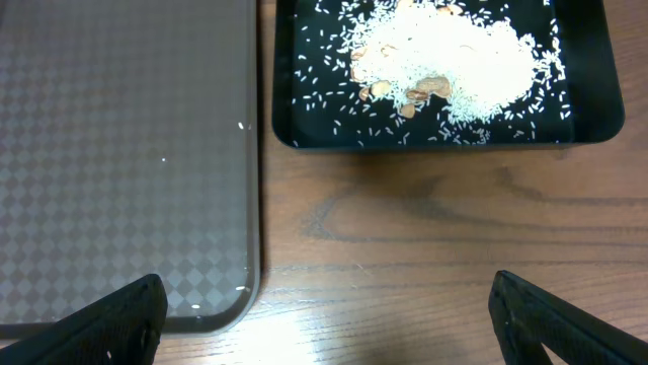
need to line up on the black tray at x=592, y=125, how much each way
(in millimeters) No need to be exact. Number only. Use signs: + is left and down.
[-226, +0]

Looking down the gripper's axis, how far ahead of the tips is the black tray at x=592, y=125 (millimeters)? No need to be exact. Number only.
197

